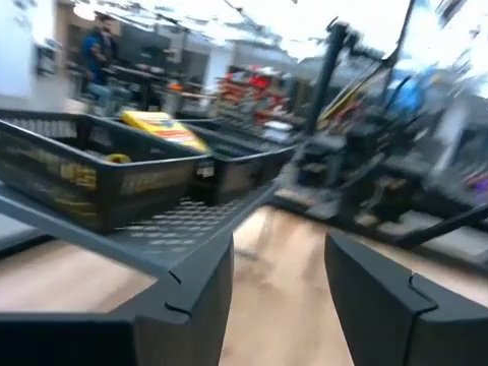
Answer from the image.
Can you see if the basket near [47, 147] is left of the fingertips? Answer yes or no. yes
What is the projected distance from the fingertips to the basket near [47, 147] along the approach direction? about 0.112 metres
